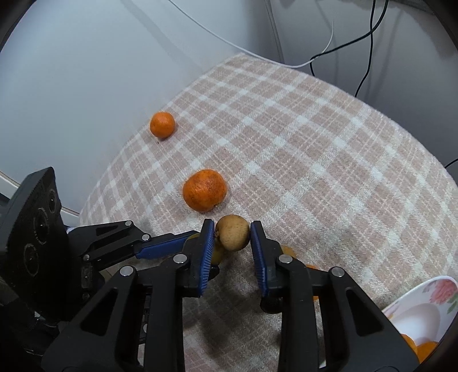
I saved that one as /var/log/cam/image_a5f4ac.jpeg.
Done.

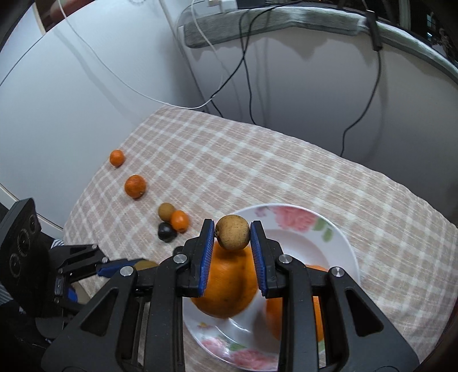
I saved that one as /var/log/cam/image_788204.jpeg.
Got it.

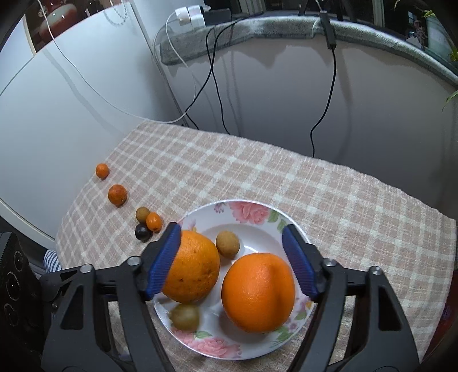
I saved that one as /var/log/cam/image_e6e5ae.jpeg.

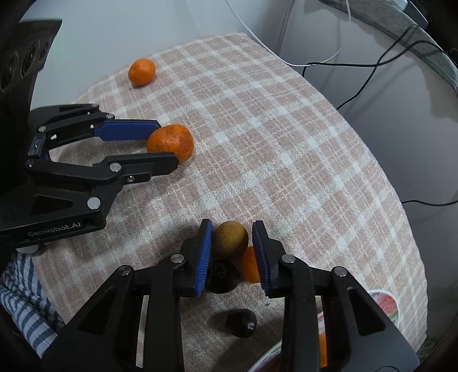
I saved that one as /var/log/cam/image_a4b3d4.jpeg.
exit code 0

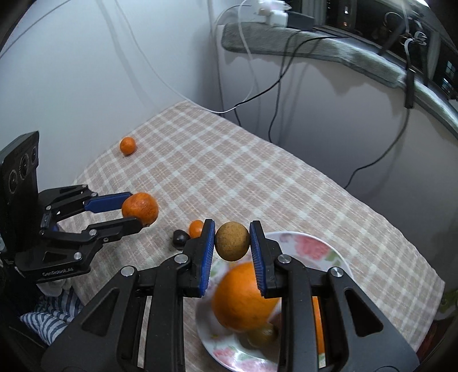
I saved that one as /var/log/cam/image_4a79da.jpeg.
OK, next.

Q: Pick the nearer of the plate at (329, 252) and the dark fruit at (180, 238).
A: plate
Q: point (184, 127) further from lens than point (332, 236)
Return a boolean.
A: True
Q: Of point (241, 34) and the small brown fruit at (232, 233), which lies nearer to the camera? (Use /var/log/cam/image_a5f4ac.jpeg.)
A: small brown fruit at (232, 233)
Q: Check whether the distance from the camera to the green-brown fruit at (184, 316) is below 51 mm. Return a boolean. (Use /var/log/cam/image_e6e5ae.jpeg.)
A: False
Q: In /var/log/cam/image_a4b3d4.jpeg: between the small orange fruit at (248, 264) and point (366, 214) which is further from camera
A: point (366, 214)
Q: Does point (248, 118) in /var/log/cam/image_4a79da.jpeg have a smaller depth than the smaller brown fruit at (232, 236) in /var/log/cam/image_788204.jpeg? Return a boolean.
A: False
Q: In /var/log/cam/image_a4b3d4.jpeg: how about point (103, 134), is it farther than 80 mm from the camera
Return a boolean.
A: True
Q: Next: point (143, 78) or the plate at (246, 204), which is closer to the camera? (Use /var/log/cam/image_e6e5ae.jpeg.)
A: plate at (246, 204)
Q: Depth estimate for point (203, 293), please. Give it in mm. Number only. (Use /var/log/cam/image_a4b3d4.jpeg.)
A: 115
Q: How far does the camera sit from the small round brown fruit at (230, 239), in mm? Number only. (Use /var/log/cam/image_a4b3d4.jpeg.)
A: 111
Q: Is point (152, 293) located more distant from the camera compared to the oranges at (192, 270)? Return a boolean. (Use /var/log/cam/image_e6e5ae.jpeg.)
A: False
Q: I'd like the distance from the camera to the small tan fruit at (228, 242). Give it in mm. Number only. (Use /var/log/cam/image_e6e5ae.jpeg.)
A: 181
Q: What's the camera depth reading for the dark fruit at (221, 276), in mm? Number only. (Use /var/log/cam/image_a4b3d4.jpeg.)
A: 106
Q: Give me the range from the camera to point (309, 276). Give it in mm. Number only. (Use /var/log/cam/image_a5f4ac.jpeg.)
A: 64
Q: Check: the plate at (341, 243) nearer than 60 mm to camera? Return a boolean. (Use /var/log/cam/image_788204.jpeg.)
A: False
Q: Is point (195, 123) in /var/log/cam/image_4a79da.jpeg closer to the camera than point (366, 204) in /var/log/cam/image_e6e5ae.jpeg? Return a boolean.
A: False
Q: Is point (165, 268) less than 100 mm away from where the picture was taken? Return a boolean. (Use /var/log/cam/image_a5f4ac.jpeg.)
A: True
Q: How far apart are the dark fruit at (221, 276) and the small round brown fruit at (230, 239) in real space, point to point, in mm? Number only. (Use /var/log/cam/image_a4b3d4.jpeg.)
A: 27
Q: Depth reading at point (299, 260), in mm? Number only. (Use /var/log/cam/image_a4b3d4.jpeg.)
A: 77
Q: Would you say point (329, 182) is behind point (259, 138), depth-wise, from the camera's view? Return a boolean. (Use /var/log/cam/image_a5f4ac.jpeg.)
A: False
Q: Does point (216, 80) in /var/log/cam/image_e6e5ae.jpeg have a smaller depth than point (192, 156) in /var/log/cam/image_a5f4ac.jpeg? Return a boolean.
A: False
